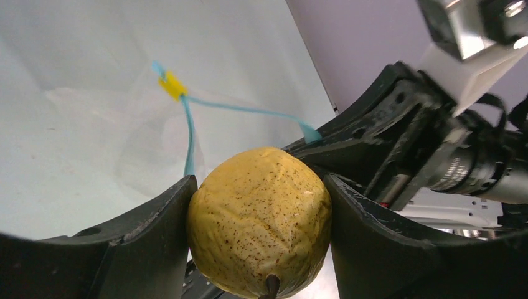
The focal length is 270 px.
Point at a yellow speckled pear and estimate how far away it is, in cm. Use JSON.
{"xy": [259, 216], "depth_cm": 10.2}
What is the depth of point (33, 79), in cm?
31.7
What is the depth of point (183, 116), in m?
0.43
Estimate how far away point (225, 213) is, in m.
0.11
